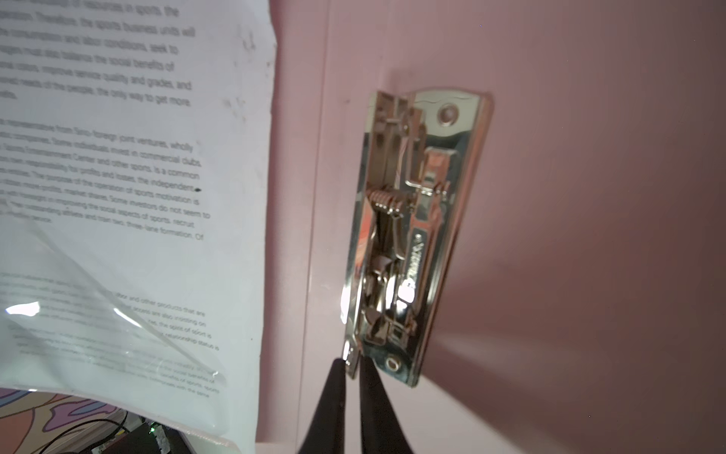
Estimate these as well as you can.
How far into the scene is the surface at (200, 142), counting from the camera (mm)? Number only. 107
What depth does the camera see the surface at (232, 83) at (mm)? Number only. 95
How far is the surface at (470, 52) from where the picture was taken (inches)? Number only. 2.5
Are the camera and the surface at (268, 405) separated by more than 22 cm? nope
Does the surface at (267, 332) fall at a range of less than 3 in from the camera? nope
